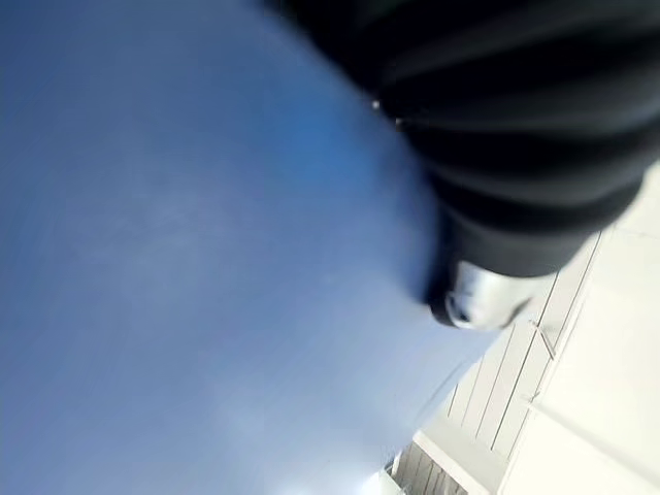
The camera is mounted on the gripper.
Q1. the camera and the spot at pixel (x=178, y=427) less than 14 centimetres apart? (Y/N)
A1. Y.

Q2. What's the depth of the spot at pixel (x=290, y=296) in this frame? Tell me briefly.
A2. Estimated at 7.1 centimetres.

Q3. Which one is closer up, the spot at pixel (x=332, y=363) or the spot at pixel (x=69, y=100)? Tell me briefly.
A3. The spot at pixel (x=69, y=100) is the nearer one.

